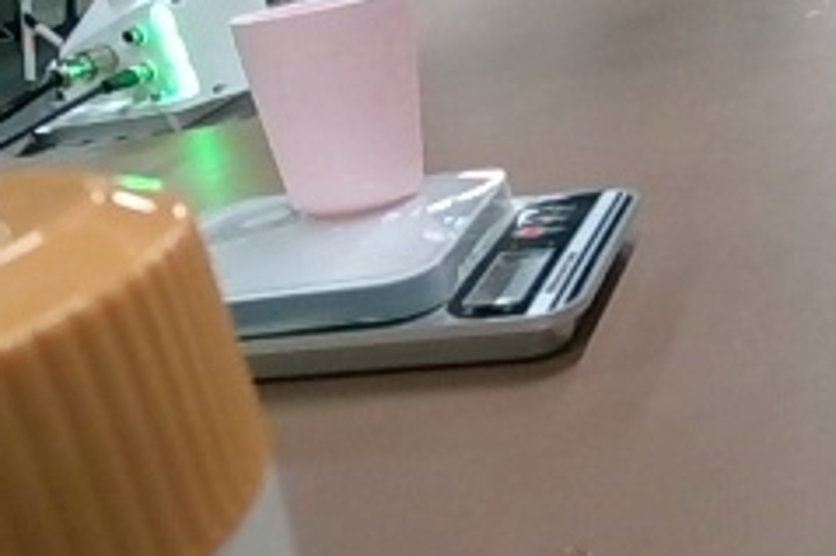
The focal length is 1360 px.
> Would a ruler show the pink cup at <337, 57> as wider than 10 centimeters?
No
> Tell me the distance from the camera to the pink cup at <337, 57>. Measure in cm.
53.5 centimeters
